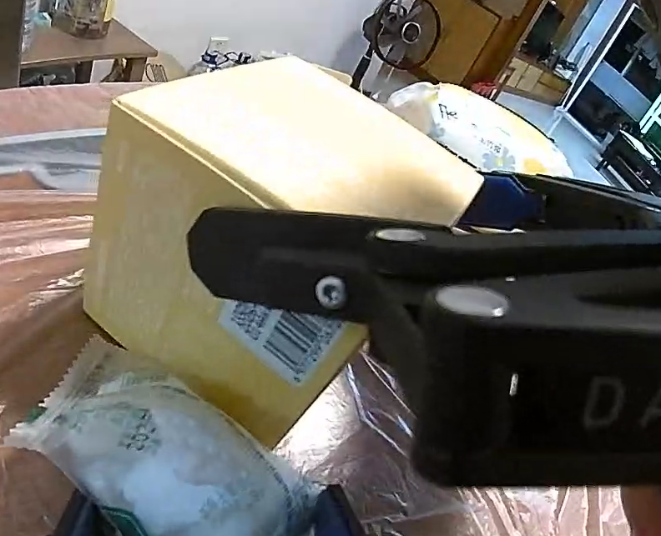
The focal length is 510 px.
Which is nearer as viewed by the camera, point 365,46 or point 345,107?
point 345,107

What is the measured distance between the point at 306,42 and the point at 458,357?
236.0cm

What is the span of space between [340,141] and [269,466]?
8.1cm

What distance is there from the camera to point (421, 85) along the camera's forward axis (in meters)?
0.315

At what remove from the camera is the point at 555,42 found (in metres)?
4.781

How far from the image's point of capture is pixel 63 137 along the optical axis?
0.206 meters

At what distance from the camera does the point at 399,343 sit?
0.215ft

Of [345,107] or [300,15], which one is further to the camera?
[300,15]

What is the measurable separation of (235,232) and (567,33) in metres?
6.110

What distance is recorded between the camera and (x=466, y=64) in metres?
3.432

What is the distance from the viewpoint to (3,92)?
21.6 cm

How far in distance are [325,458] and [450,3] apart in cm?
388.1

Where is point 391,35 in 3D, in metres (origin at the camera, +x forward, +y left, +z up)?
(2.091, -0.314, 1.025)

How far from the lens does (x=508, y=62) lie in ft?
11.524

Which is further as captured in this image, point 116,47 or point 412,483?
point 116,47

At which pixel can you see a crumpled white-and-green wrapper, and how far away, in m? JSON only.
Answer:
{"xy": [195, 493], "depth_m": 0.090}

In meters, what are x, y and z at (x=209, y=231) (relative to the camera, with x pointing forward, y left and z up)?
(0.096, 0.023, 0.007)

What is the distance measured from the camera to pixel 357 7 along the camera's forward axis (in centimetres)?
219.8
